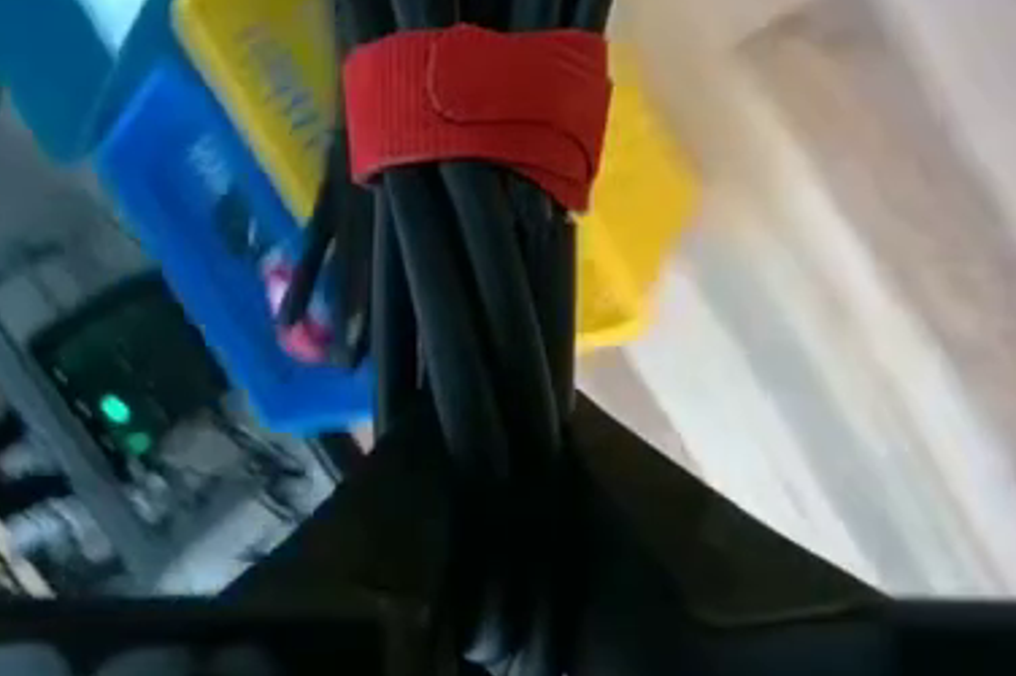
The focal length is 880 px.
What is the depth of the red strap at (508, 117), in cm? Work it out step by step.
Real size ~ 2.6 cm
Edges: (347, 110), (606, 122)
Size in the image = sqrt((606 - 347)**2 + (122 - 110)**2) = 259 px
Depth = focal length * real size / size in the image = 880 * 2.6 / 259 = 8.8 cm
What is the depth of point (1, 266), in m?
3.099
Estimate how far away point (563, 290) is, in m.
0.093
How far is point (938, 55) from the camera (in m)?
0.190
